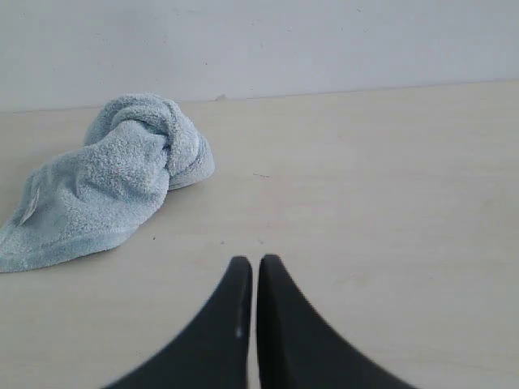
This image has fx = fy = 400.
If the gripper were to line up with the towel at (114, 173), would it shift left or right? left
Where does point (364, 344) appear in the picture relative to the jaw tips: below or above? below
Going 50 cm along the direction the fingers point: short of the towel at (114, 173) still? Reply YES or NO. NO
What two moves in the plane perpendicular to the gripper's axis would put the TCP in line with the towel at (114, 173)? left by 13.0 cm / down by 5.4 cm
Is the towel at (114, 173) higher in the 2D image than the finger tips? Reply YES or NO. YES
